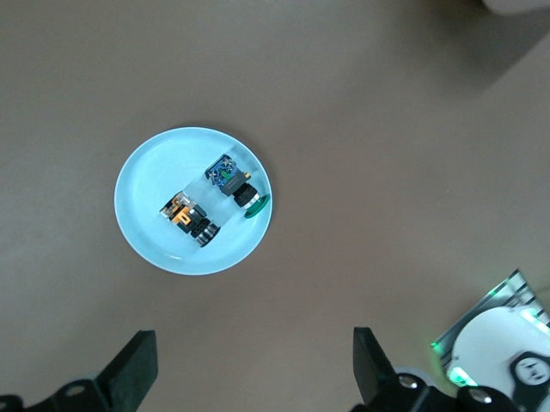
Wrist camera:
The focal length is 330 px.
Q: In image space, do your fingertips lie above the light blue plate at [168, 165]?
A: no
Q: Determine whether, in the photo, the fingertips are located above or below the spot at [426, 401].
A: above
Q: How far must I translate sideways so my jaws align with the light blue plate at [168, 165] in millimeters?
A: left 120 mm
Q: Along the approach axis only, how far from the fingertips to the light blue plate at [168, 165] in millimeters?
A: approx. 242 mm
